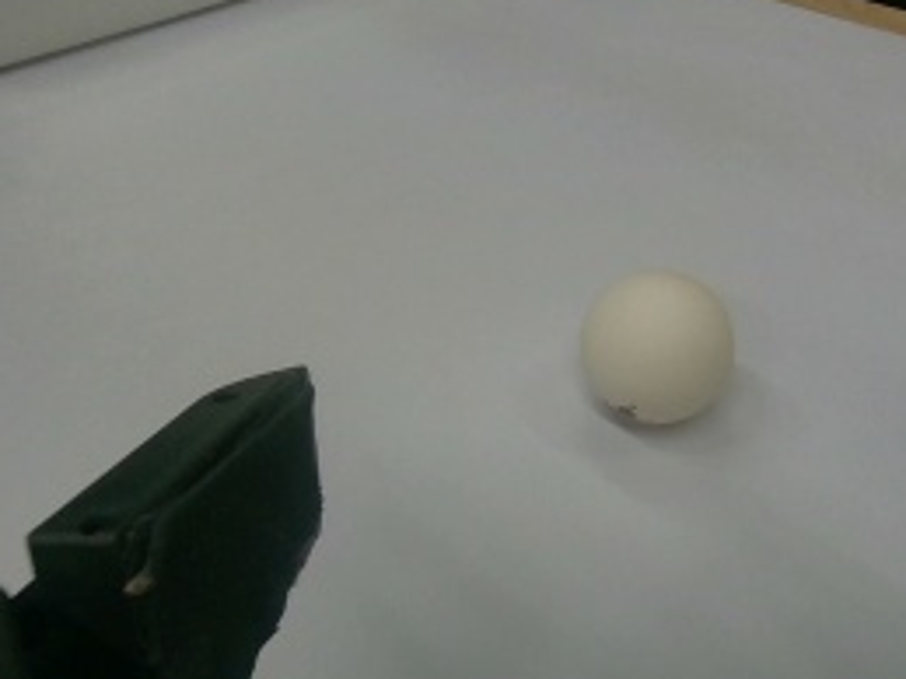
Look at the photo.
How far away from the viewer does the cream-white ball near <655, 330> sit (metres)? 0.186 metres
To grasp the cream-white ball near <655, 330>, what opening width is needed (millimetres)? 38 millimetres
